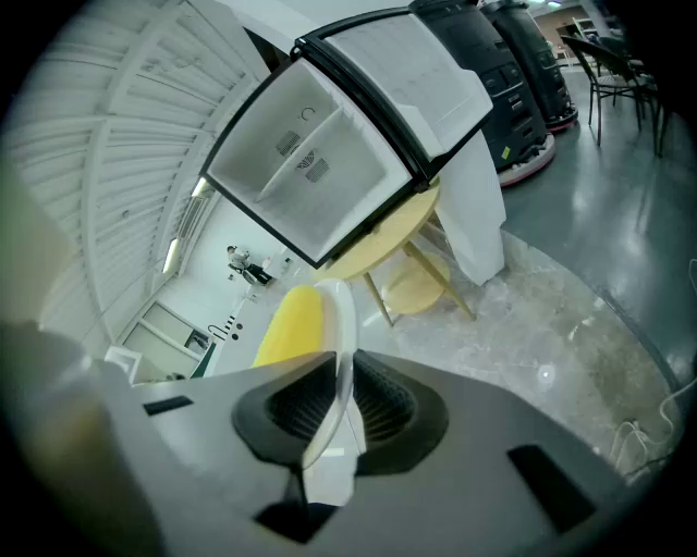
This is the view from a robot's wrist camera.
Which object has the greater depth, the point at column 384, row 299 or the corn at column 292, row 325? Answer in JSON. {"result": "point at column 384, row 299"}
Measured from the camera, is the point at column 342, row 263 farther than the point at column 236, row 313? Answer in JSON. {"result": false}
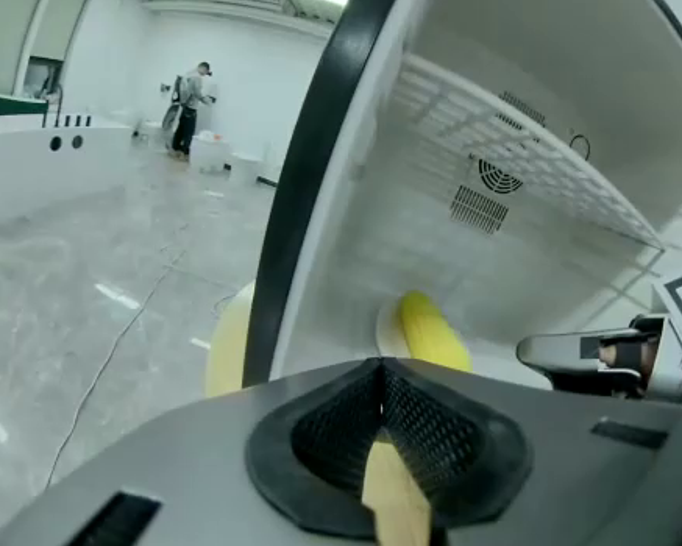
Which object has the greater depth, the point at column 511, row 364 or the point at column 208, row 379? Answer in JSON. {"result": "point at column 511, row 364"}
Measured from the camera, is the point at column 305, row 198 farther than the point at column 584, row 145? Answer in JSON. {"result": false}
